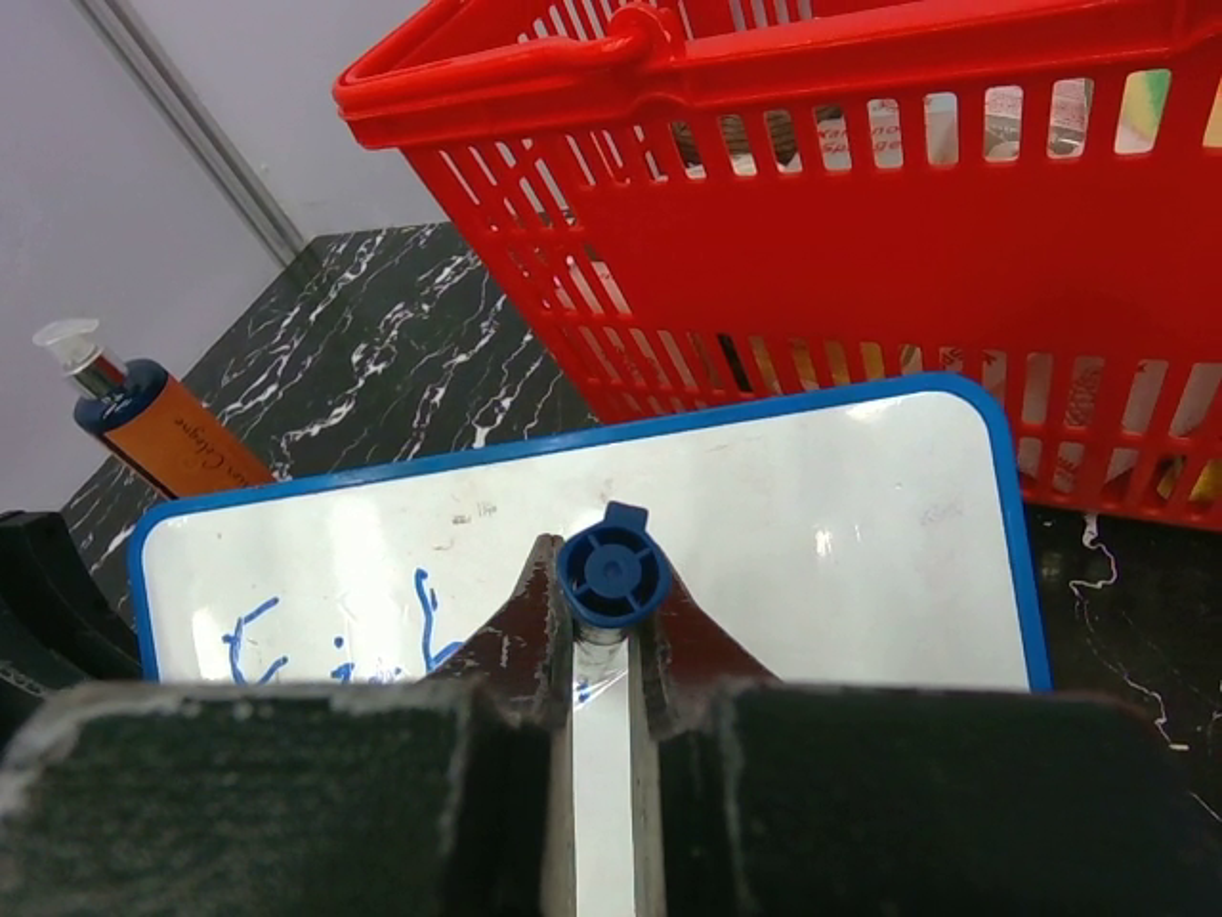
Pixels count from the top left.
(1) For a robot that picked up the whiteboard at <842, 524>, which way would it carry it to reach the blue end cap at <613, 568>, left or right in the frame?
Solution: Left
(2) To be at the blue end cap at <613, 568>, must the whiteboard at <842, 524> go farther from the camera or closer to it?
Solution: Closer
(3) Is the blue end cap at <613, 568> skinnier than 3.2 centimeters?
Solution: Yes
